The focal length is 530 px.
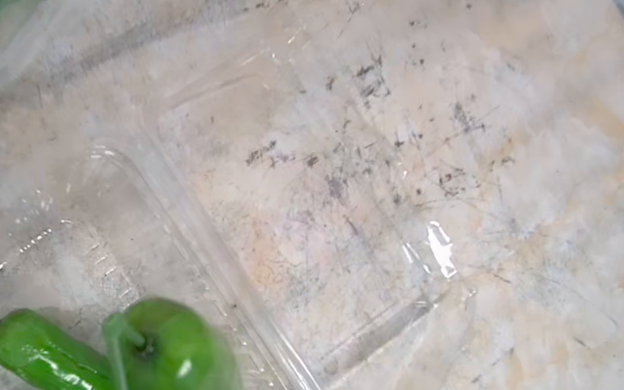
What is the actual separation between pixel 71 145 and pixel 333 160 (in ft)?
0.434

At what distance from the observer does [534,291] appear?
349 millimetres

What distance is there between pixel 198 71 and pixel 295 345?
129mm

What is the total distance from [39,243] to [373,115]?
18.5cm

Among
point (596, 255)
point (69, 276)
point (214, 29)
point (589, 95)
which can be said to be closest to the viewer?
point (69, 276)

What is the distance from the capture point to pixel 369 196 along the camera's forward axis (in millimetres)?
296

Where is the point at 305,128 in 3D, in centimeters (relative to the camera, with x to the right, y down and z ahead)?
(-0.6, -3.1, 28.1)

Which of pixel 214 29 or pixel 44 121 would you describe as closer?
pixel 44 121

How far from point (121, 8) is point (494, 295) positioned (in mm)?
244

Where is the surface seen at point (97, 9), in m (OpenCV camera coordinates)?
(-0.096, -0.079, 0.231)

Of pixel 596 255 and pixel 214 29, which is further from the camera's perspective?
pixel 596 255

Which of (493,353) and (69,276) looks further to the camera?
(493,353)

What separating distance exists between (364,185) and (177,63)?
11.2 centimetres

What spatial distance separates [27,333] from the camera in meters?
0.159

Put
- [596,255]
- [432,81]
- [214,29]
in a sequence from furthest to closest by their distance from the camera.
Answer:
[596,255]
[432,81]
[214,29]

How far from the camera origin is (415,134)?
32.2 cm

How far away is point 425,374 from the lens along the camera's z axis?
0.294 m

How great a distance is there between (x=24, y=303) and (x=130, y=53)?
0.115 m

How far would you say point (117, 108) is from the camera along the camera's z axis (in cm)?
22.7

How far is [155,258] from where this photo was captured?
22.3 cm

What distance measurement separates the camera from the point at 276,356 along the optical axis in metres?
0.248

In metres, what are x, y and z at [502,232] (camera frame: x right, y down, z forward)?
(0.101, 0.021, 0.345)

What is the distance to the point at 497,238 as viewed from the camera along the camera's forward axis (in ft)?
1.119
